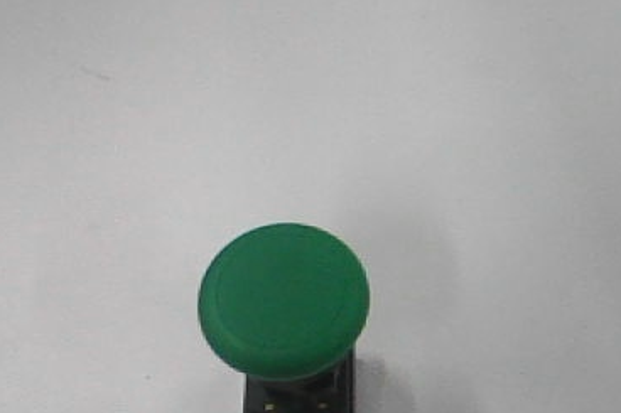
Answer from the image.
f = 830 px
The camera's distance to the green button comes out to 184 mm.
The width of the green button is 37 mm.
